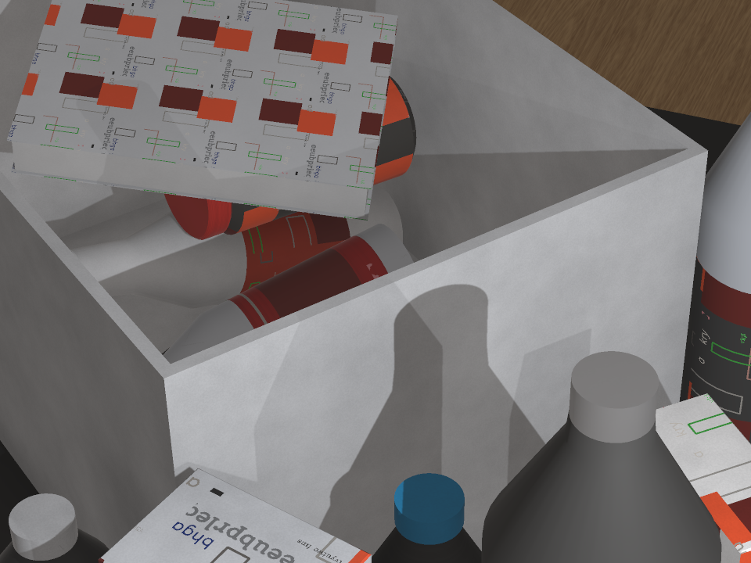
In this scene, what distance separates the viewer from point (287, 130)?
39.49 inches

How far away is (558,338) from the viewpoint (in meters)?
0.924

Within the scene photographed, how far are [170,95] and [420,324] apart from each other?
0.235 meters

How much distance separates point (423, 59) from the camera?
1.105 m

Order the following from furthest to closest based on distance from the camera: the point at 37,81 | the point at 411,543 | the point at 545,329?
1. the point at 37,81
2. the point at 545,329
3. the point at 411,543

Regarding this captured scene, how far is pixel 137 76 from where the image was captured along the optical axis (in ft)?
3.346

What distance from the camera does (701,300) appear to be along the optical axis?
964mm

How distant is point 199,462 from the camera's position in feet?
2.706

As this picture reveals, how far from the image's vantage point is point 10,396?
102.2cm

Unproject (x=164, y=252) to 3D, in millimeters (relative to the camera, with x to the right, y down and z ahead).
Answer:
(-120, -16, 1068)

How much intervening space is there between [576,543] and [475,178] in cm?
47.5

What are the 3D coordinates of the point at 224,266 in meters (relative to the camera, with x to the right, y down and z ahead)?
(-0.087, -0.009, 1.081)

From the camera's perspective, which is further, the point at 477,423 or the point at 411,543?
the point at 477,423

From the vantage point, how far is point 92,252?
1053mm

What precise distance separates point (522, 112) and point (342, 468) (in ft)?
0.835

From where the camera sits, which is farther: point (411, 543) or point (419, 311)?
point (419, 311)

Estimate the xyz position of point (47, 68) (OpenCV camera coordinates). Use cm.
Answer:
(-17.9, -11.6, 101.9)

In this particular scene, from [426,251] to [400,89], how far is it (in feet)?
0.459

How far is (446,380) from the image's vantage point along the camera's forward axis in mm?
892

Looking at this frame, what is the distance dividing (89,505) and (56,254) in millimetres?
167

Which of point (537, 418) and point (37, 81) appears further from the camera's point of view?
point (37, 81)

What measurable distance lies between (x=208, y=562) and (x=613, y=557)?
192mm

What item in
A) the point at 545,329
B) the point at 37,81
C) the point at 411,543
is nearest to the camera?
the point at 411,543
